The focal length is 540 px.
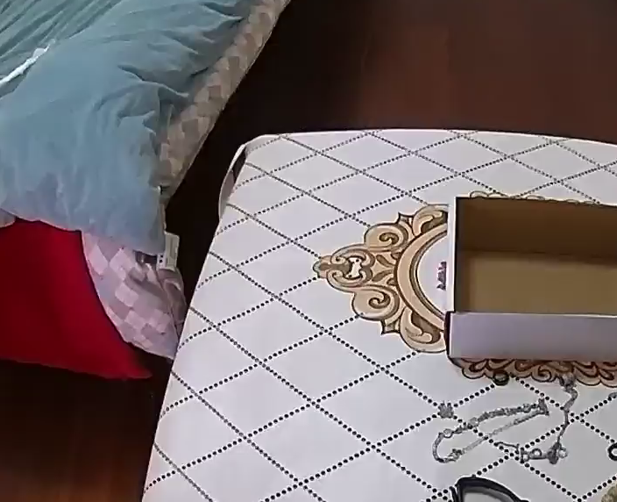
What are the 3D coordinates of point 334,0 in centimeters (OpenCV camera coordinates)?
(4.6, -99.8, 197.9)

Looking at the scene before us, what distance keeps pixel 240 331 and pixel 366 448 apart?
0.536 feet

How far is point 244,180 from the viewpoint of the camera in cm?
62.5

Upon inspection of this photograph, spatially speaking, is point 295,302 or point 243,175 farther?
point 243,175

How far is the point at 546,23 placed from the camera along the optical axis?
167.1 cm

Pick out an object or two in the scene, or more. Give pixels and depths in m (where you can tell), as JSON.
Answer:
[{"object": "blue quilt", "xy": [22, 83], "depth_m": 0.590}, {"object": "small black ring", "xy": [615, 452]}, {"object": "thin silver necklace", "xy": [495, 430]}, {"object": "empty open cardboard box", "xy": [556, 311]}]

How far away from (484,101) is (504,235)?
1.041 metres

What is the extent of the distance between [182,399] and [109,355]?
0.361 m

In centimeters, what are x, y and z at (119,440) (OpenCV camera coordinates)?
(-38.1, 33.7, 95.9)

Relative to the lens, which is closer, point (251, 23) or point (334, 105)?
point (251, 23)

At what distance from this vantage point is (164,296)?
68.0 centimetres

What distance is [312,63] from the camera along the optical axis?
1.649 meters

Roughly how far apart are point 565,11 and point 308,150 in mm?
1634

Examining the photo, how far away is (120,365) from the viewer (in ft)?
2.562

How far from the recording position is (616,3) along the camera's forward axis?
1776 mm

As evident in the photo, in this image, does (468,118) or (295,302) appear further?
(468,118)

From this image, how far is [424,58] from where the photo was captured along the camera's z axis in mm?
1576

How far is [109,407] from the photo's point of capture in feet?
3.312
